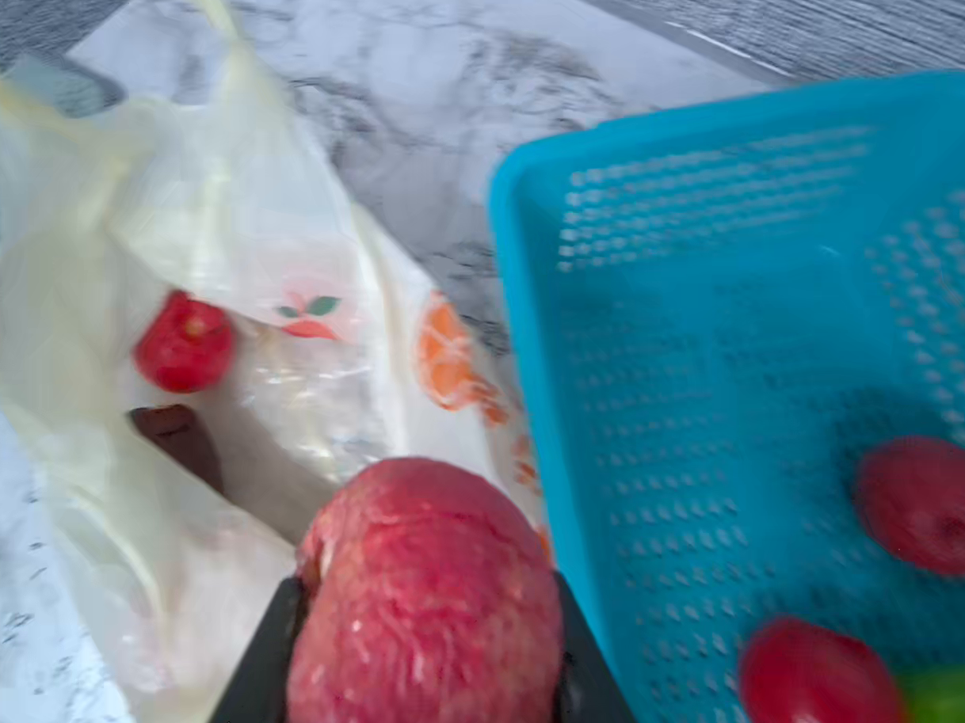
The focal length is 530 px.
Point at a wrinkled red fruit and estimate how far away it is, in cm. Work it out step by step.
Position in the image: (932, 496)
Edge pixels: (913, 564), (961, 447)
Size in the image = √((961 - 913)² + (564 - 447)²) = 126 px
Actual size ≈ 5.7 cm
Depth = focal length · actual size / size in the image = 530 · 5.7 / 126 = 24.0 cm
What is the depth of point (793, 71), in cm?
40.4
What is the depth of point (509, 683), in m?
0.062
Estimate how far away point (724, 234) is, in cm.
34.2
